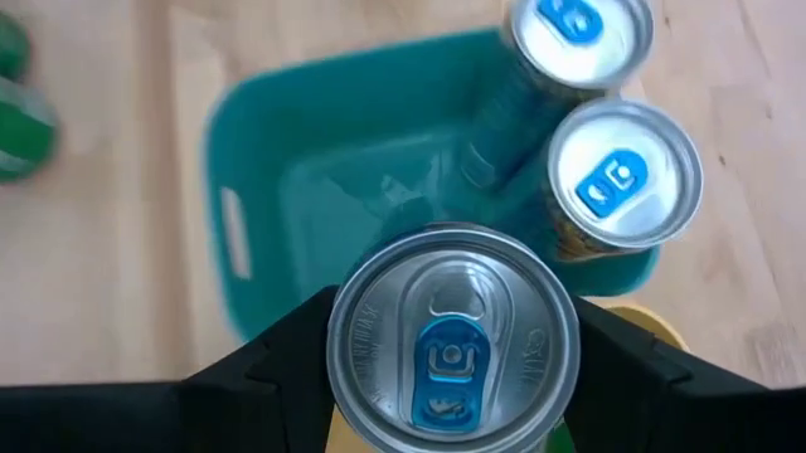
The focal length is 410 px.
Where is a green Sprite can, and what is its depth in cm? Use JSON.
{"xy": [27, 113], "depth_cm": 24.8}
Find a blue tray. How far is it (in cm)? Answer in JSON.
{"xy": [336, 130], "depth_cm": 25.0}
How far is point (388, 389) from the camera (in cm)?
7.8
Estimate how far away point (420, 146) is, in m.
0.273
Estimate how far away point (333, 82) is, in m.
0.213
